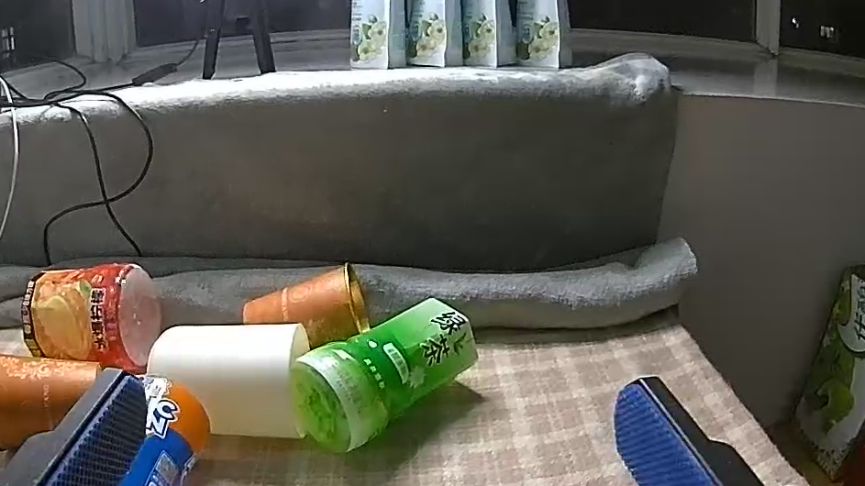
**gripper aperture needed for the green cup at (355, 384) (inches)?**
2.1 inches

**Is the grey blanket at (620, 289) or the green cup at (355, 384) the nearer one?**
the green cup

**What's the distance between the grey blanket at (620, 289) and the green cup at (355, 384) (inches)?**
9.5 inches

